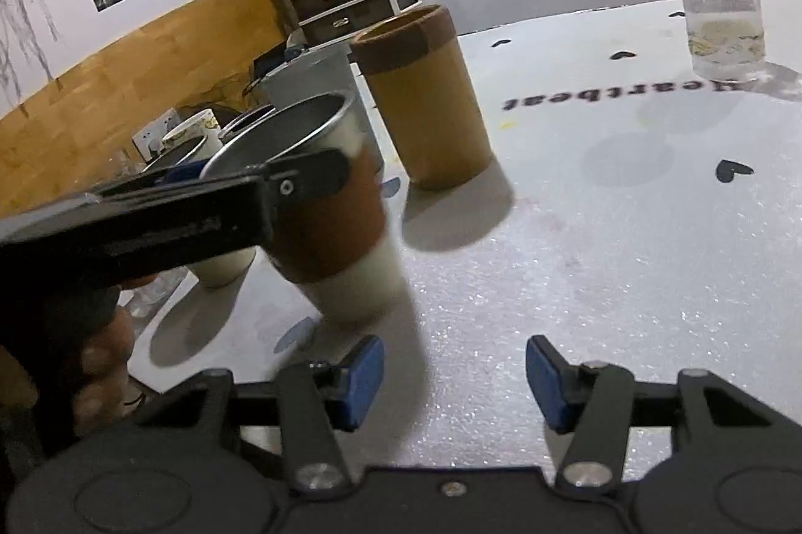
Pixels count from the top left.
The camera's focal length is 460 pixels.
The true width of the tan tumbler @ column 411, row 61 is 2.6 inches.
